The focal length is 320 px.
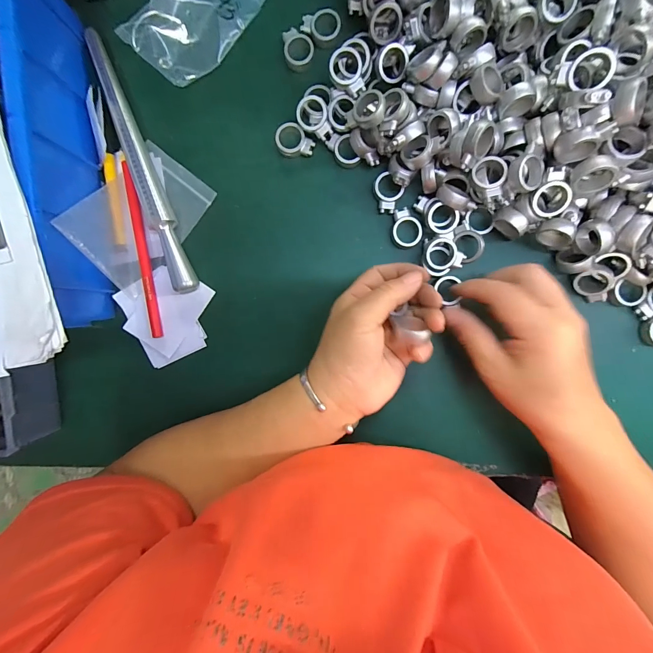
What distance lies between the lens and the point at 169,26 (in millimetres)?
272

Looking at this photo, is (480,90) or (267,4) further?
(267,4)

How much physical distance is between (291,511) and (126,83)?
0.369m

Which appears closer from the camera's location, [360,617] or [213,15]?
[360,617]

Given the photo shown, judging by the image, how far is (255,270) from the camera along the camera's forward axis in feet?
0.955

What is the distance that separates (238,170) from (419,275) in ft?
0.626

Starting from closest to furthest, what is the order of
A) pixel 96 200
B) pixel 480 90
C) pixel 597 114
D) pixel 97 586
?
pixel 97 586 → pixel 597 114 → pixel 480 90 → pixel 96 200

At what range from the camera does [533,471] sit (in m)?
0.287

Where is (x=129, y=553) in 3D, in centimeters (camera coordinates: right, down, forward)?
(-9.3, 10.7, 15.2)

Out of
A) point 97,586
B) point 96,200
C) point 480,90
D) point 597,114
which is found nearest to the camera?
point 97,586

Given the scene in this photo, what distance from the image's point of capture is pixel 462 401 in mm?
293

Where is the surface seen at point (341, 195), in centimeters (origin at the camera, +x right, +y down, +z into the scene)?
(1.3, -11.7, 28.9)

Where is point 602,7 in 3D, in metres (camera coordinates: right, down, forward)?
(0.190, -0.219, 0.222)

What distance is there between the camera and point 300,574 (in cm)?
14.2

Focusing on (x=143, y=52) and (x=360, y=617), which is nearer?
(x=360, y=617)

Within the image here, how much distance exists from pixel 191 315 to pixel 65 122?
0.579 ft

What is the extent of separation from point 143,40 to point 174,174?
4.27 inches

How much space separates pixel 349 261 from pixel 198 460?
0.200m

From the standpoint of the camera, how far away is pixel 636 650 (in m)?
0.155

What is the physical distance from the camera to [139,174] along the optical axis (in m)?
0.277

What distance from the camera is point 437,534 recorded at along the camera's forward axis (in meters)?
0.191

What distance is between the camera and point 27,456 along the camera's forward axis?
11.31 inches
